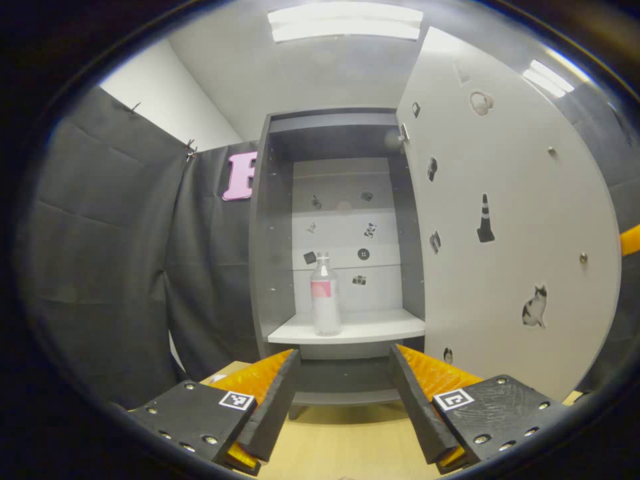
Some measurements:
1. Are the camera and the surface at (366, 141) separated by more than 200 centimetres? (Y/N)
N.
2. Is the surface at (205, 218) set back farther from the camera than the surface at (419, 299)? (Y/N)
Y.
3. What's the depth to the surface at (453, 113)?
22.2 centimetres.
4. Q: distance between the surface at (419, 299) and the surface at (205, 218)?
110.1 centimetres.
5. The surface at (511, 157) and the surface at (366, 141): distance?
56.6 centimetres.
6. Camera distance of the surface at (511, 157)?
13.9 centimetres.
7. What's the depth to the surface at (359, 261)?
72.0 centimetres.
